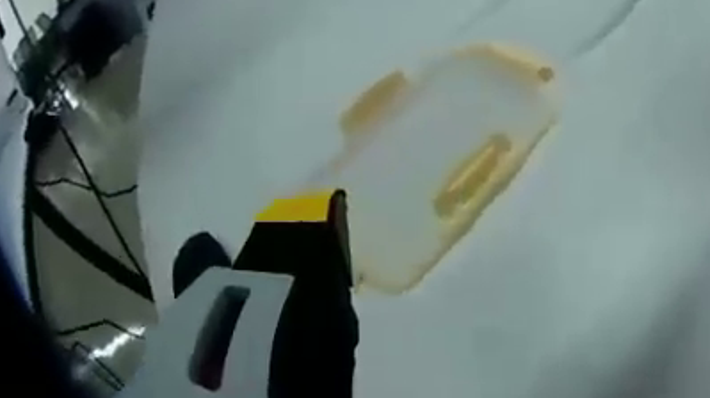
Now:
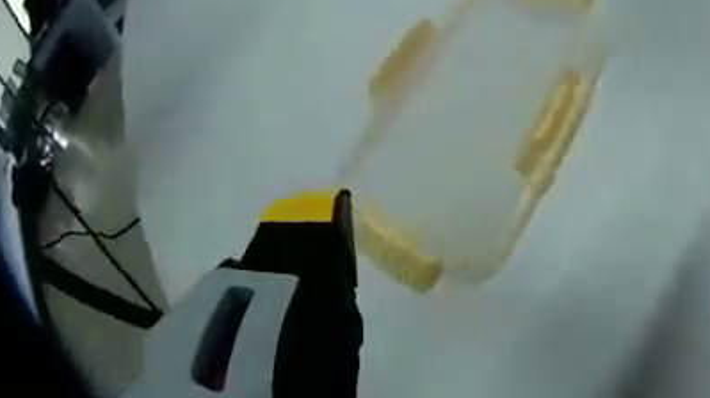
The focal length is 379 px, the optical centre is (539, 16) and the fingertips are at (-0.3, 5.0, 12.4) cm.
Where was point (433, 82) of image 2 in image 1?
[396, 126]
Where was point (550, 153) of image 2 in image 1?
[469, 204]
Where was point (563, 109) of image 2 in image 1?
[484, 170]
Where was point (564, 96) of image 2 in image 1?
[486, 160]
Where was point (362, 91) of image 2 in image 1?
[335, 122]
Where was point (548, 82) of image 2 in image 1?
[480, 145]
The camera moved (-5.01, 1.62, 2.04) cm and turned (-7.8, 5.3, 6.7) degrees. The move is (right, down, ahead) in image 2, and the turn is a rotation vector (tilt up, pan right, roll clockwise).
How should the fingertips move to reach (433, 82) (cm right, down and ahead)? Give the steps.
In image 1: (396, 126)
Lens distortion: too large to triangulate
Depth by eye ≈ 22.8 cm
Right of the camera ≈ -6.7 cm
Down from the camera ≈ 4.2 cm
Offset = (right, down, depth) − fingertips = (-6.7, 4.2, 22.8) − (-0.3, 5.0, 12.4) = (-6.4, -0.8, 10.4) cm
Between the fingers? no
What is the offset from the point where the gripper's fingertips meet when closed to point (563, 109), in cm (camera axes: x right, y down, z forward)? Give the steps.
In image 1: (484, 170)
Lens distortion: small
Corrected for the turn = (484, 170) rotated by (7.8, -5.3, -6.7) degrees = (466, 122)
Shift in x = 466 − 563 = -97 px
Pixels from centre = 466 − 539 = -73 px
Depth = (focal length × move right − pixels from centre × move ahead) / shift = (379 × (-5.01) − (-73) × 2.04) / (-97) = (-1898.79 − (-148.92)) / (-97) = -1749.87 / (-97) = 18.0 cm
Right of the camera = (x − centre x) × depth / focal length = (563 − 539) × 18.0 / 379 = 1.1 cm
Down from the camera = (y − centre y) × depth / focal length = (109 − 16) × 18.0 / 379 = 4.4 cm
Offset = (right, down, depth) − fingertips = (1.1, 4.4, 18.0) − (-0.3, 5.0, 12.4) = (1.4, -0.6, 5.6) cm
Between the fingers? no
